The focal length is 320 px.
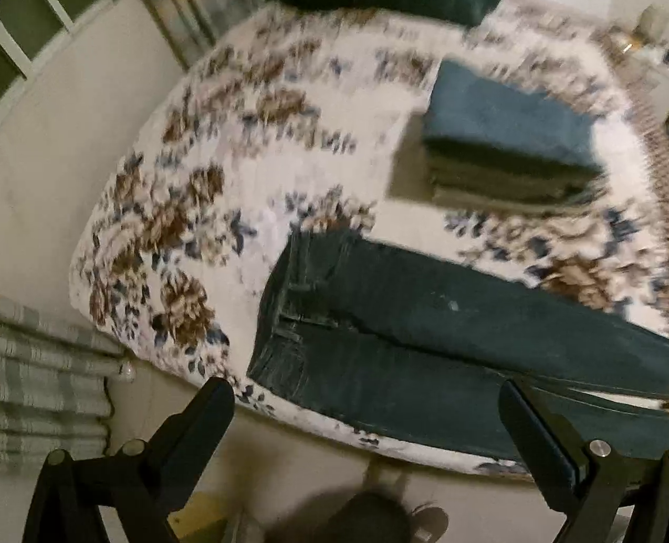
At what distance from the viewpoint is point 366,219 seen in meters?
0.59

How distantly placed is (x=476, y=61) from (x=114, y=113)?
1.36 m

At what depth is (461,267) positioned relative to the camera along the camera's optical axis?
0.51 m

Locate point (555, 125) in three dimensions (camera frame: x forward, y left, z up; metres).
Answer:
(0.404, -0.358, 0.250)

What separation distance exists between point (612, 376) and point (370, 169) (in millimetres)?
612

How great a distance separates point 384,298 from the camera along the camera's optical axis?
20.34 inches

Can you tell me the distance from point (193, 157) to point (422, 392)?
30.95 inches

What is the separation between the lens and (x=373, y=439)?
1.590ft

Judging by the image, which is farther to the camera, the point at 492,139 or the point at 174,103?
the point at 174,103

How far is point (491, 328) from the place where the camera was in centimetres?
46.3

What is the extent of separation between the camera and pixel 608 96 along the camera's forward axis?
0.61 m

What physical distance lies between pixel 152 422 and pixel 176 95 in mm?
1271

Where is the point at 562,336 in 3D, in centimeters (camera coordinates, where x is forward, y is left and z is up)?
(43.0, -37.2, -10.5)

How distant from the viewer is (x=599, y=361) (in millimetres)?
396

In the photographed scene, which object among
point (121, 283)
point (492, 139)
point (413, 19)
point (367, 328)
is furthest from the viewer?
point (413, 19)

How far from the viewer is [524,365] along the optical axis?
0.43 m

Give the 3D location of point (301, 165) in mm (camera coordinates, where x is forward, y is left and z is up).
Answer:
(677, 74, 230)

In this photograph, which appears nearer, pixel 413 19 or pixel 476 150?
pixel 476 150

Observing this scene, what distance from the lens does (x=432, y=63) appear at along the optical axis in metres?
0.74

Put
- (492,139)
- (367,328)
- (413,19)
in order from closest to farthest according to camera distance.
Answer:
(492,139) < (367,328) < (413,19)

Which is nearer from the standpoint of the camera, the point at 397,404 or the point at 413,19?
the point at 397,404

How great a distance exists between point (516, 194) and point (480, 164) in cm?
9.9

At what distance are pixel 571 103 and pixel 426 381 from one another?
0.82m
